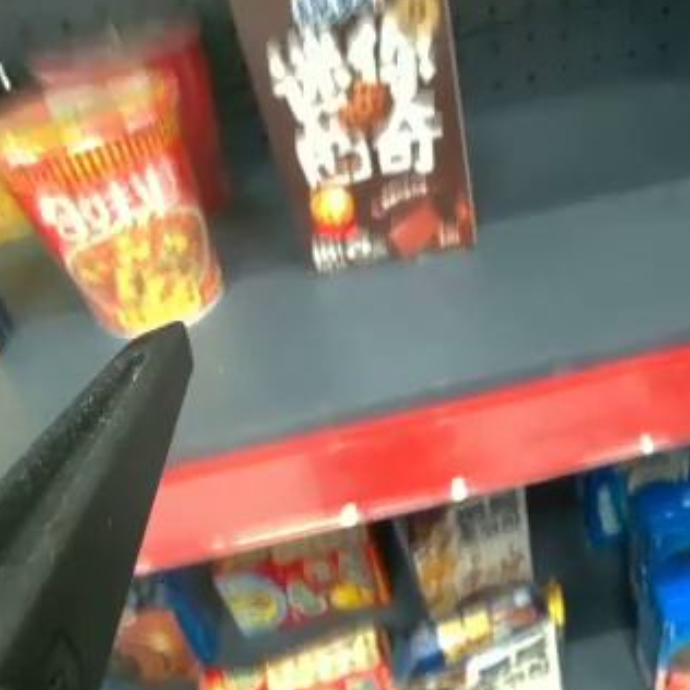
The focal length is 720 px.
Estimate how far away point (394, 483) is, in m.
0.297
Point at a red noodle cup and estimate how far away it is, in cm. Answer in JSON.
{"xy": [81, 145], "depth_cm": 28.8}
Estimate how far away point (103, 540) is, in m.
0.089
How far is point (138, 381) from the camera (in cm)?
10.5
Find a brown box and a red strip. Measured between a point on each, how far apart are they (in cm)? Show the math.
Brown box: pixel (348, 46), depth: about 30.4 cm
Red strip: pixel (527, 433), depth: about 29.8 cm
Gap in the image plane: about 17.9 cm
Depth gap = 30.4 - 29.8 = 0.6 cm
Straight-line distance = sqrt(gap in the image plane^2 + depth gap^2) = sqrt(17.9^2 + 0.6^2) = 17.9 cm
